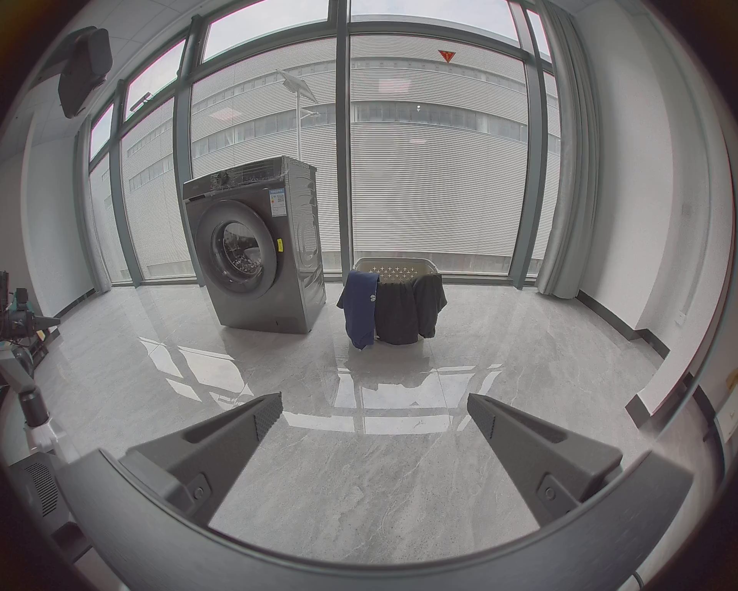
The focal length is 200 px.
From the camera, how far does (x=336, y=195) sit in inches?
54.17

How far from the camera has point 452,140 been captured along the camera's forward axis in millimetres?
1173

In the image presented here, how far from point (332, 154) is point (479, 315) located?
1.476 meters

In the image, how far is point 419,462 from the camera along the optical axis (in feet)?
1.540

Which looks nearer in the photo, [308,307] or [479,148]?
[308,307]

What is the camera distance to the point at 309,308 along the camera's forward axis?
3.336ft

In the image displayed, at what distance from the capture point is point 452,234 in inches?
59.32

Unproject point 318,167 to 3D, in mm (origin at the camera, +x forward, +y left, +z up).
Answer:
(1284, 372, 926)

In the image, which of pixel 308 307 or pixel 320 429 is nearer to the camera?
pixel 320 429

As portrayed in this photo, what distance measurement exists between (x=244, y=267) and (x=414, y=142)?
1383 millimetres

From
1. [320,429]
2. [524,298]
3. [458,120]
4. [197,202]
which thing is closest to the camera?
[320,429]

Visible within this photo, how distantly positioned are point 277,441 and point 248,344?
1.910ft

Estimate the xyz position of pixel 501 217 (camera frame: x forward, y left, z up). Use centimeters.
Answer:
(141.0, -109.0, 63.9)

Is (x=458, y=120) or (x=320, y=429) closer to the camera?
(x=320, y=429)

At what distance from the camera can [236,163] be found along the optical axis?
1.253 metres

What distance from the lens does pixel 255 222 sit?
2.348 ft

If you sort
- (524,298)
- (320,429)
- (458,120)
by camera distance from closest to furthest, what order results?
(320,429), (458,120), (524,298)

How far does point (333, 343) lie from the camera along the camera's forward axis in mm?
968

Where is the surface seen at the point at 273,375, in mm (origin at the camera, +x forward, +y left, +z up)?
(769, 407, -341)

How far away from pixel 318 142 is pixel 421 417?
1703 mm

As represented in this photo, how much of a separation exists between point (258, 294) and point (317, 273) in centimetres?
36.9

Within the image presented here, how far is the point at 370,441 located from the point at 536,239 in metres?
1.924

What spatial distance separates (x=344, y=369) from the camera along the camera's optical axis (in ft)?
2.674
